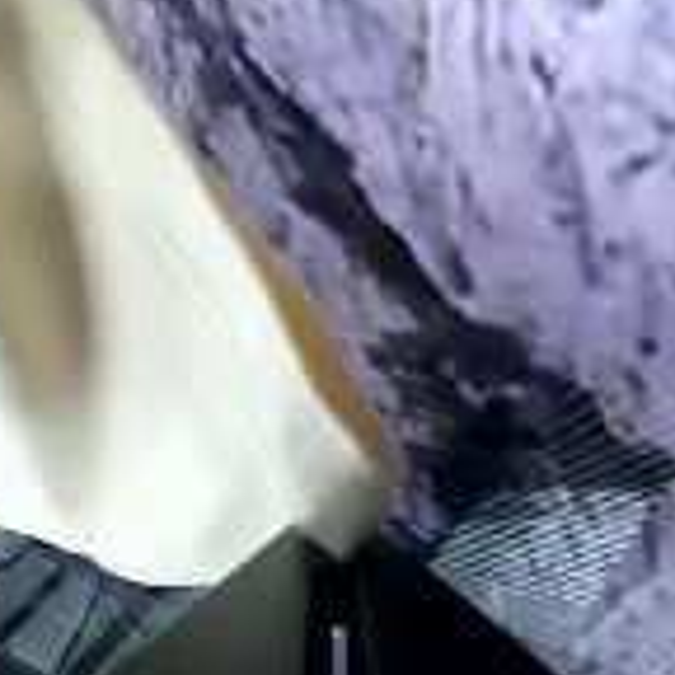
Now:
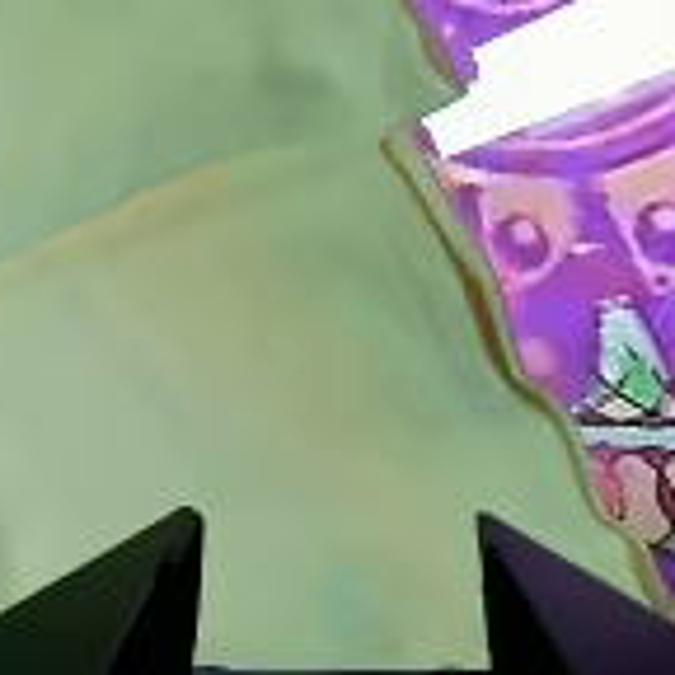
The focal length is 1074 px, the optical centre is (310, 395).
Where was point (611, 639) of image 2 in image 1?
on the gripper
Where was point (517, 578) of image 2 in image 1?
on the gripper
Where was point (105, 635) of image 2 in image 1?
on the gripper
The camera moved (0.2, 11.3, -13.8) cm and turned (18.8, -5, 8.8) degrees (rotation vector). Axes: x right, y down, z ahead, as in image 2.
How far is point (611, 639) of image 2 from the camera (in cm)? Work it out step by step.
Match in image 1: it moves with the camera, so can't triangulate
Depth by eye ≈ 14.0 cm
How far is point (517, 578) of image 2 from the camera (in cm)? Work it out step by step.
Match in image 1: it moves with the camera, so can't triangulate
Depth by eye ≈ 16.6 cm
